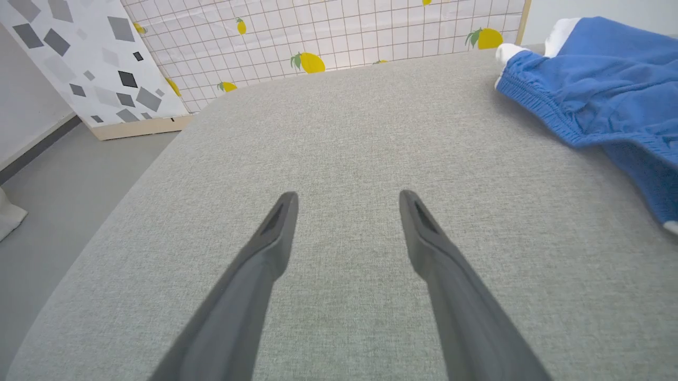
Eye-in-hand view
- quick q: point (251,35) under 200 centimetres from the cam?
- yes
- What's the distance to the garment near (598,79) from the camera position in centimeters? No need to be exact.
- It's roughly 21 centimetres from the lens.
- Which is nearest the camera out of point (71,189) and point (348,145)?
- Point (348,145) is closer to the camera.
- Depth reading at point (306,196) in centimeters? No need to be exact.
- Looks like 22 centimetres.
- In this image, which is closer: point (402,295) or point (135,18)?
- Point (402,295) is nearer the lens.
